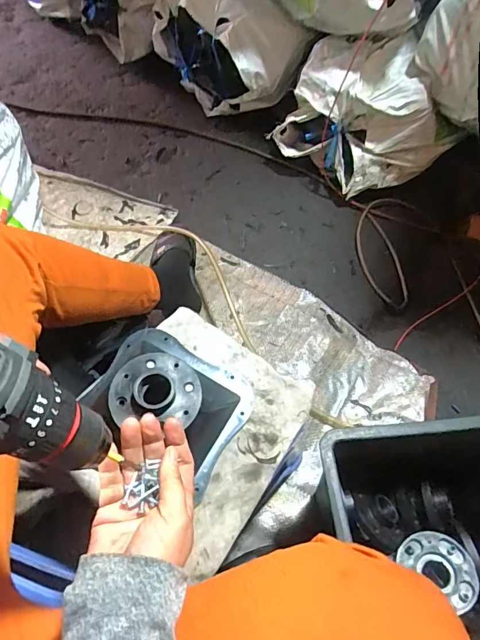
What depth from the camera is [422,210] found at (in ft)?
3.460

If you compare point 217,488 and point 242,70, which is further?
point 242,70

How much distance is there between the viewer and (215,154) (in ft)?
3.820

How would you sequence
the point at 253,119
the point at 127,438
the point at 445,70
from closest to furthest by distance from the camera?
the point at 127,438 → the point at 445,70 → the point at 253,119

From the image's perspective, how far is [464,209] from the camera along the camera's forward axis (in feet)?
3.476

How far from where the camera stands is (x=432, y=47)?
0.843m

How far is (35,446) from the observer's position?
240 mm

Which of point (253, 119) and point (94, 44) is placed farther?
point (94, 44)

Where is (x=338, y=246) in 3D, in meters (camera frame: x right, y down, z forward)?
(0.232, -0.173, 1.020)

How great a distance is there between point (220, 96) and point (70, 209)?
505 mm

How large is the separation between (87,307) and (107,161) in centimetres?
66.1

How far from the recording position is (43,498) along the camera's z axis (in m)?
0.703

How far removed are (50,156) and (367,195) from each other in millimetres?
823

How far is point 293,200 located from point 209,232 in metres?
0.237

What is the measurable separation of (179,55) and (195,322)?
959mm

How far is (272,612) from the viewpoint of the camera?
12.60 inches

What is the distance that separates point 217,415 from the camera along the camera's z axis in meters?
0.521

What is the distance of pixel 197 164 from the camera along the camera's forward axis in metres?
1.146

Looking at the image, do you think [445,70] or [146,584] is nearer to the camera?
[146,584]

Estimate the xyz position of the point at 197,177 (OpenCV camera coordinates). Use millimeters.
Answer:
(-110, -364, 1108)

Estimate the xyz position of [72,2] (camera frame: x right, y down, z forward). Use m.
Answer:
(-0.533, -1.009, 1.373)

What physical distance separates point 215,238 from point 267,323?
0.256 metres

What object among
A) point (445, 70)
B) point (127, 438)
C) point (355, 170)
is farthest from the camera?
point (355, 170)
